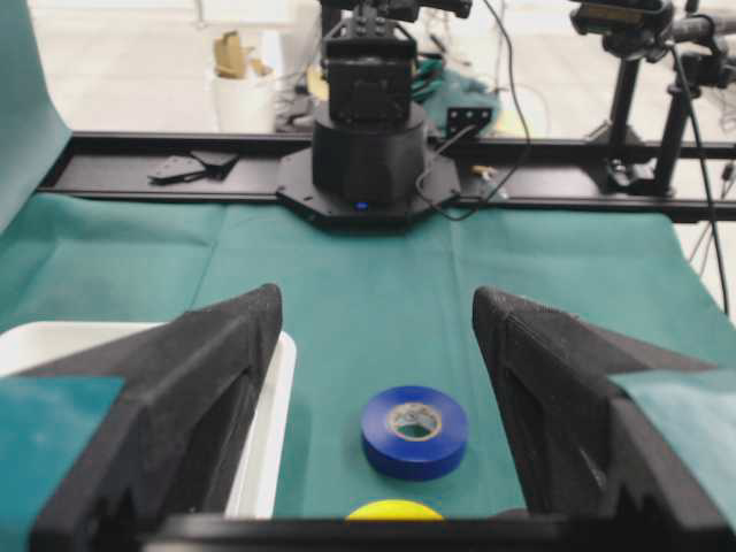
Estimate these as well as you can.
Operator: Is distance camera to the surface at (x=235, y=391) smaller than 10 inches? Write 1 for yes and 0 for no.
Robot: 1
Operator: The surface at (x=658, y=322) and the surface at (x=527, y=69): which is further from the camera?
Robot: Looking at the surface at (x=658, y=322) and the surface at (x=527, y=69), the one further back is the surface at (x=527, y=69).
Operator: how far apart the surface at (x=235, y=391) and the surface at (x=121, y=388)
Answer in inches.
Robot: distance from the surface at (x=235, y=391) to the surface at (x=121, y=388) is roughly 1.8 inches
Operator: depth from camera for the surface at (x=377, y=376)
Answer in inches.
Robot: The photo places the surface at (x=377, y=376) at a depth of 23.0 inches.
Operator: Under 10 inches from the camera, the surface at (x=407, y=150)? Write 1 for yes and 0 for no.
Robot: 0
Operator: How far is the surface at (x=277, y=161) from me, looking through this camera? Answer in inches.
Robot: Relative to the camera, the surface at (x=277, y=161) sits at a depth of 36.6 inches.
